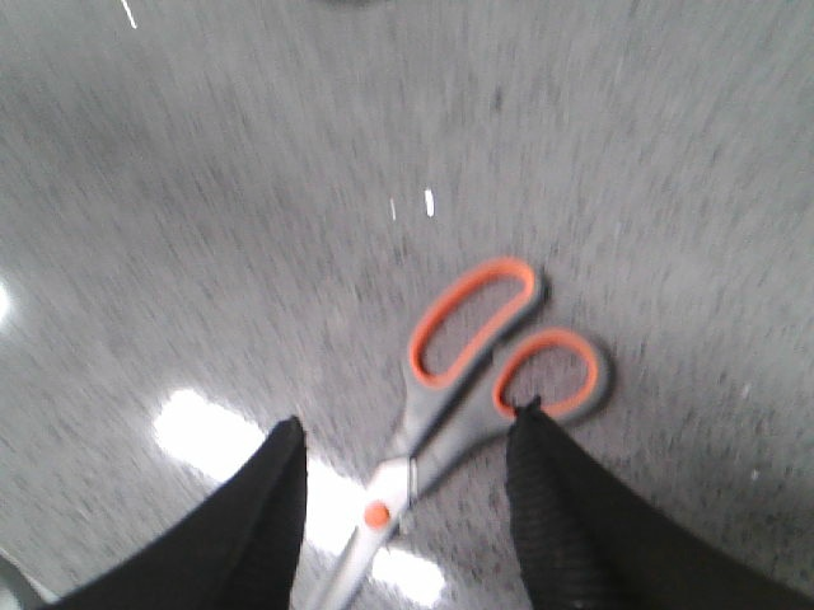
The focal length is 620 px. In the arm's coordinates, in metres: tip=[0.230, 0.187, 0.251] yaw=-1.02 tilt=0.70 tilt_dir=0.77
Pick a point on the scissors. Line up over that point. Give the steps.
Scissors: pixel (464, 383)
Spot straight below the gripper: (479, 480)
Gap right in the picture ≈ -0.003 m
Gap up in the picture ≈ 0.038 m
Picture right, in the arm's axes = (cos(yaw), sin(yaw)) = (cos(-1.02), sin(-1.02)) = (0.523, -0.852)
Picture up, in the arm's axes = (-sin(yaw), cos(yaw)) = (0.852, 0.523)
Move = gap right * picture right + gap up * picture up = -0.003 * (0.523, -0.852) + 0.038 * (0.852, 0.523) = (0.031, 0.022) m
Target = tip + move = (0.230, 0.187) + (0.031, 0.022) = (0.261, 0.209) m
Length of the move = sqrt(0.031^2 + 0.022^2) = 0.038 m
Lined up to begin with (within 0.02 m)? 0.038 >= 0.02, so no
